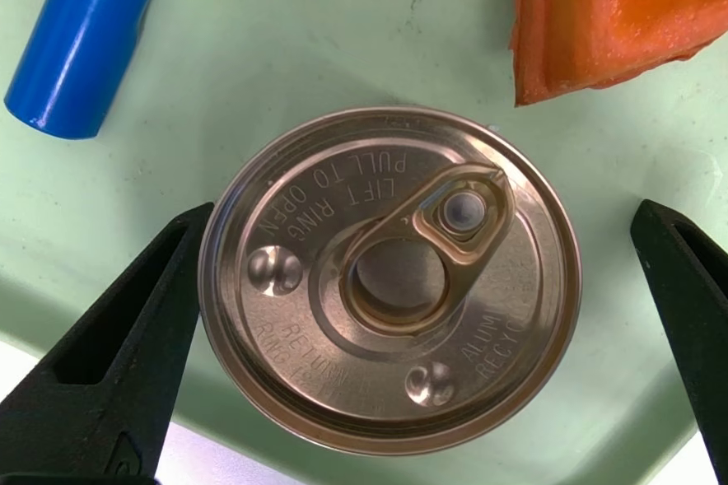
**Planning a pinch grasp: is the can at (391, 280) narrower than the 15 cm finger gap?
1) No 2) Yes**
2

